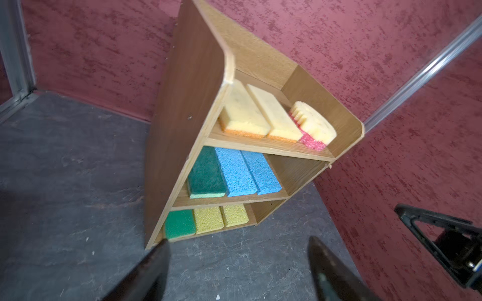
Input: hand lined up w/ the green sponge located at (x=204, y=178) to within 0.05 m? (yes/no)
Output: no
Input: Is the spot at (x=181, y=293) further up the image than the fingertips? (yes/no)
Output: no
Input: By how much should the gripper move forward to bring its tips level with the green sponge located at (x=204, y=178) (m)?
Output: approx. 0.205 m
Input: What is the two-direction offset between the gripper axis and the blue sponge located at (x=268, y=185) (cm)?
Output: 7.6 cm right / 17.0 cm down
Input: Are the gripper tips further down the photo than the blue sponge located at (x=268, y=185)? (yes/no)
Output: yes
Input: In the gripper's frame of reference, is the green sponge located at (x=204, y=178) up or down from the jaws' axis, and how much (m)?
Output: 0.103 m down
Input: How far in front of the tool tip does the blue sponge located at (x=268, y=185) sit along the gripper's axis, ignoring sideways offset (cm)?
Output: approx. 27.0 cm
